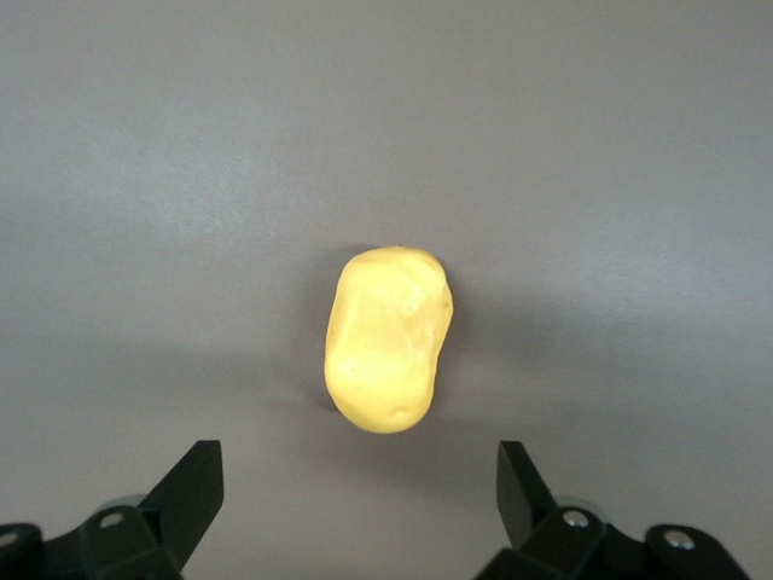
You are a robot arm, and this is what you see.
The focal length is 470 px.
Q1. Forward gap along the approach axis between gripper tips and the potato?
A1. Depth-wise, along the approach, the potato lies in front of the fingers by 4.0cm.

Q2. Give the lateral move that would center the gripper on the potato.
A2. The off-center distance of the potato from the gripper centerline is 0.9cm to the right.

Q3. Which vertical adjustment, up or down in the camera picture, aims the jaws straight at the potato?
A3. The gripper, to aim squarely at the potato, must move in the image up.

